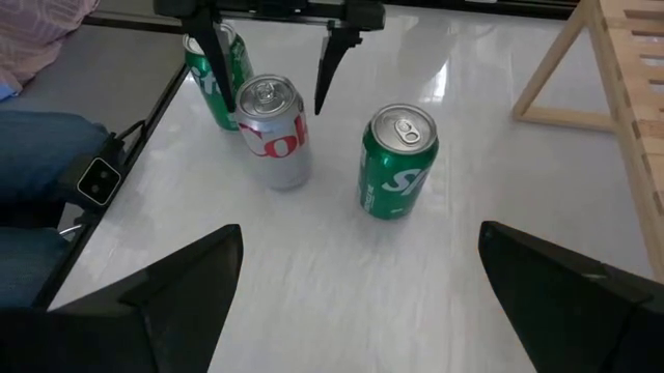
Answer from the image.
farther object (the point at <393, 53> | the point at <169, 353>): point at <393, 53>
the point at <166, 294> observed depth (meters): 0.067
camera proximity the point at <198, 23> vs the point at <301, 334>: point at <198, 23>
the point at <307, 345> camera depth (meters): 0.309
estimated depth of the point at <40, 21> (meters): 1.618
